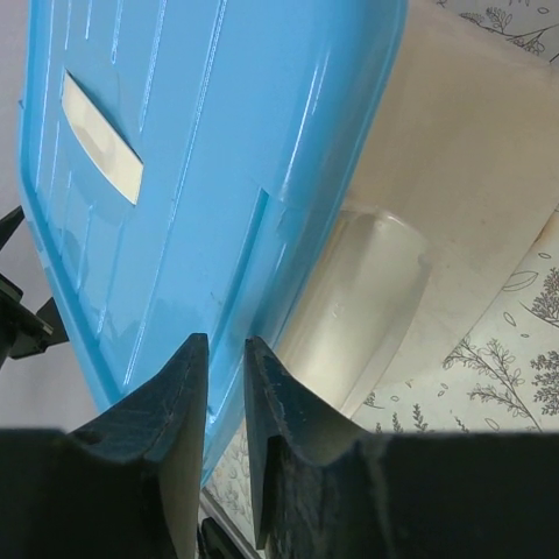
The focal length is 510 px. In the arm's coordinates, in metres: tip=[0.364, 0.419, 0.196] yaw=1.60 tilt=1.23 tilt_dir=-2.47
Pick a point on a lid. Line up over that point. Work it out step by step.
Lid: at (200, 104)
Going straight down, the gripper lands at: (337, 337)
Error right in the picture ≈ -0.020 m
Error up in the picture ≈ 0.078 m
Picture right, in the arm's axes = (cos(yaw), sin(yaw)) = (cos(1.60), sin(1.60)) = (-0.029, 1.000)
Picture up, in the arm's axes = (-sin(yaw), cos(yaw)) = (-1.000, -0.029)
Move = error right × picture right + error up × picture up = -0.020 × (-0.029, 1.000) + 0.078 × (-1.000, -0.029) = (-0.077, -0.022) m
New position = tip + move = (0.364, 0.419) + (-0.077, -0.022) = (0.287, 0.397) m
Distance to move = √((-0.077)² + (-0.022)²) = 0.080 m
Lined up before the move (within 0.02 m)? 0.080 ≥ 0.02, so no
